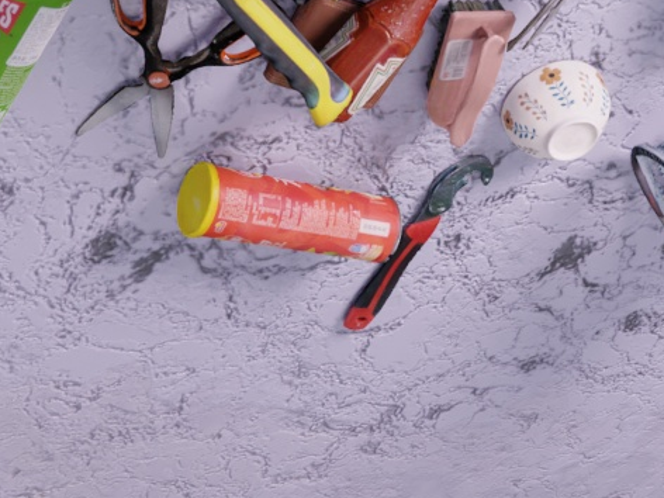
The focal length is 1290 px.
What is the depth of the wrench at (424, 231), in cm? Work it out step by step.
Edges: (485, 156), (343, 325)
Real size parallel to the image plane ~ 23.9 cm
Apparent size = sqrt((485 - 343)**2 + (325 - 156)**2) = 221 px
Depth = focal length * real size / apparent size = 1290 * 23.9 / 221 = 139.5 cm
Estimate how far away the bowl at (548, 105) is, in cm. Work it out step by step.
Edges: (499, 112), (611, 112)
Real size parallel to the image plane ~ 11.2 cm
Apparent size = 611 - 499 = 112 px
Depth = focal length * real size / apparent size = 1290 * 11.2 / 112 = 129.0 cm
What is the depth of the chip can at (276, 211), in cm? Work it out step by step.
Edges: (178, 197), (402, 227)
Real size parallel to the image plane ~ 22.0 cm
Apparent size = sqrt((402 - 178)**2 + (227 - 197)**2) = 226 px
Depth = focal length * real size / apparent size = 1290 * 22.0 / 226 = 125.6 cm
